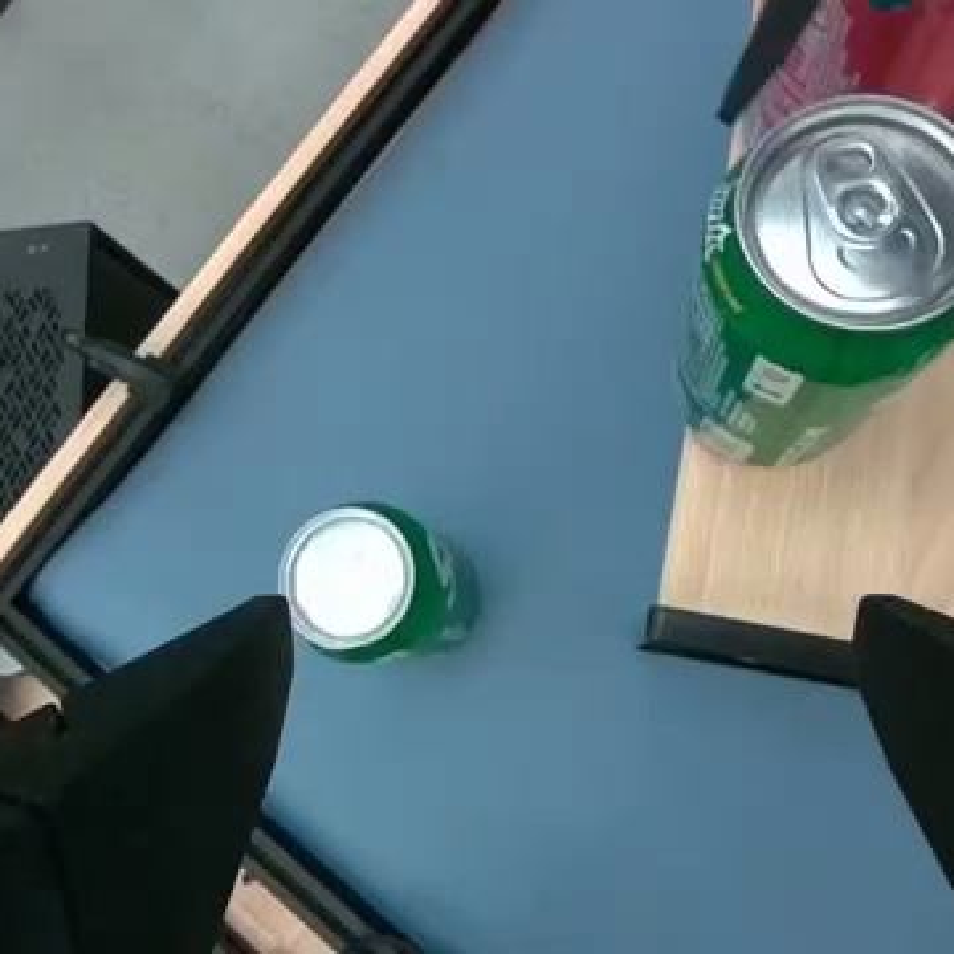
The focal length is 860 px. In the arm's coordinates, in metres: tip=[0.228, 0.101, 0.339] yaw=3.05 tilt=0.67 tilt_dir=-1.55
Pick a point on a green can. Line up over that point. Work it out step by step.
Green can: at (849, 213)
Spot straight below the gripper: (584, 736)
Error right in the image ≈ 0.064 m
Error up in the image ≈ 0.102 m
Image right, in the arm's axes = (cos(yaw), sin(yaw)) = (cos(3.05), sin(3.05)) = (-0.996, 0.091)
Image up, in the arm's axes = (-sin(yaw), cos(yaw)) = (-0.091, -0.996)
Move = error right × image right + error up × image up = 0.064 × (-0.996, 0.091) + 0.102 × (-0.091, -0.996) = (-0.073, -0.096) m
New position = tip + move = (0.228, 0.101) + (-0.073, -0.096) = (0.155, 0.005) m
Distance to move = √((-0.073)² + (-0.096)²) = 0.121 m
Lined up already (within 0.02 m)? 0.121 ≥ 0.02, so no
